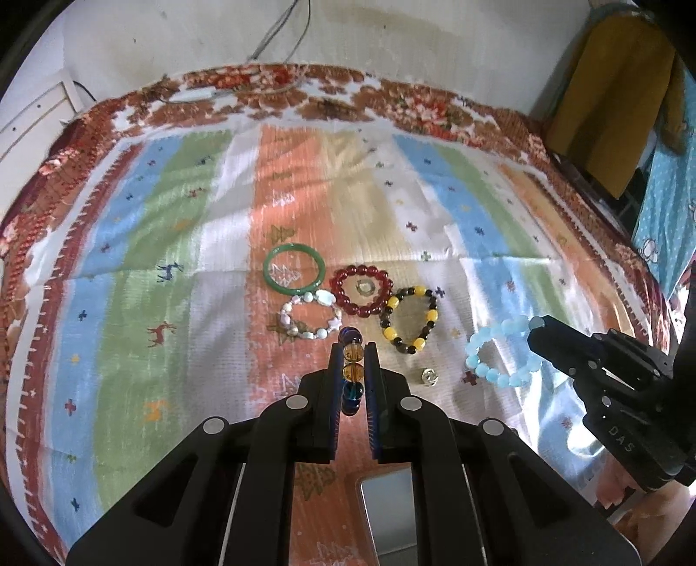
farther from camera: point <304, 324> than point <266, 196>? Answer yes or no.
No

What is the distance between the camera and point <518, 425>?
23.6 cm

What's the distance to point <465, 280> from the camera position?
35.1 cm

